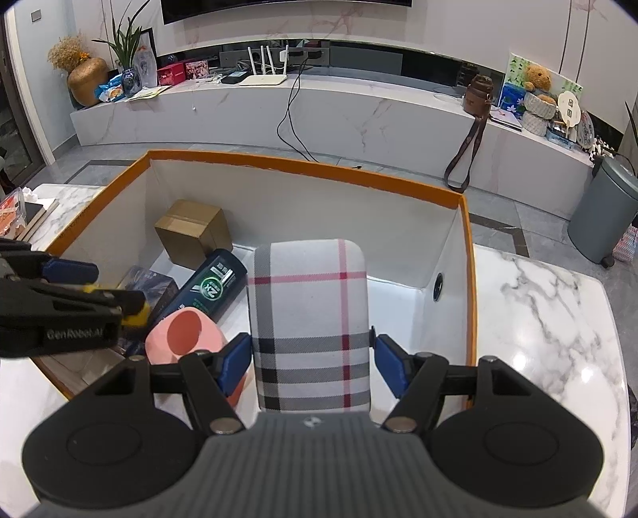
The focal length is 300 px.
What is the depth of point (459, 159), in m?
1.012
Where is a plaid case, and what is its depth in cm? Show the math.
Location: (306, 288)
Endpoints: (251, 329), (368, 324)
Span in pixels = √((368 - 251)² + (329 - 324)²) = 117 px
True span ≈ 5.1 cm
Distance = focal length · true span / span in pixels = 300 · 5.1 / 117 = 13.1 cm
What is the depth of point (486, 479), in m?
0.036
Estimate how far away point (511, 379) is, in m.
0.069
